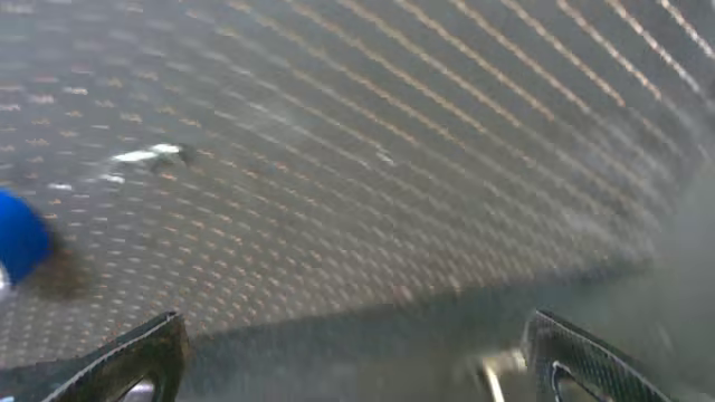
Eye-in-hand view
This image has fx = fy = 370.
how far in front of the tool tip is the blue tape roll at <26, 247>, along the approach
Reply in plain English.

The approach depth from the fingertips to the blue tape roll at <26, 247> is about 15.7 centimeters.

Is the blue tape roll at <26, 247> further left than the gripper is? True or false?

True.

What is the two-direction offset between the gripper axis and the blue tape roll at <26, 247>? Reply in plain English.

To line the gripper up with the blue tape roll at <26, 247> in its own frame, it should move 26.1 centimeters left and 9.1 centimeters down.

